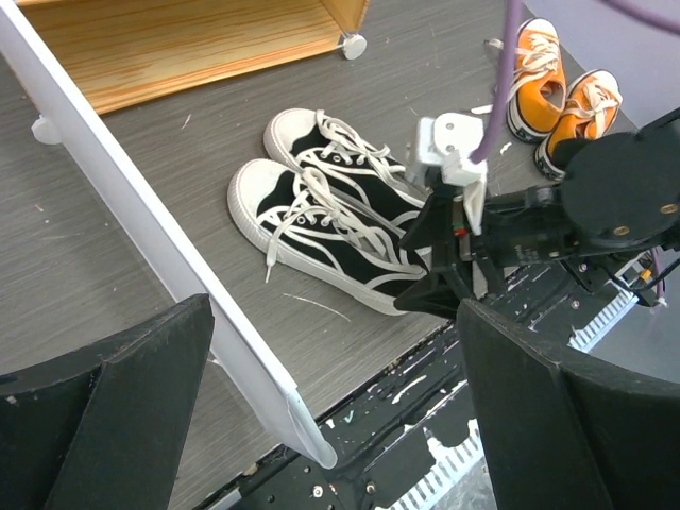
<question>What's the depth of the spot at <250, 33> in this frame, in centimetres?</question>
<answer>Looks like 55.9 centimetres.</answer>
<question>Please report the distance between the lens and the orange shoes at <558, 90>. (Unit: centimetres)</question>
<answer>The orange shoes at <558, 90> sits about 61.7 centimetres away.</answer>
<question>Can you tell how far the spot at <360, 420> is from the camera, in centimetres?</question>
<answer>I'd say 42.2 centimetres.</answer>
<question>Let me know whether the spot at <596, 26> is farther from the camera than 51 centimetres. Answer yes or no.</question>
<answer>Yes.</answer>
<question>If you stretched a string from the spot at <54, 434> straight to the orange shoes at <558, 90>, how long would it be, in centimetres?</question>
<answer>I get 72.1 centimetres.</answer>
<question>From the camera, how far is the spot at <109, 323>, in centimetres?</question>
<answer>39.9 centimetres from the camera.</answer>
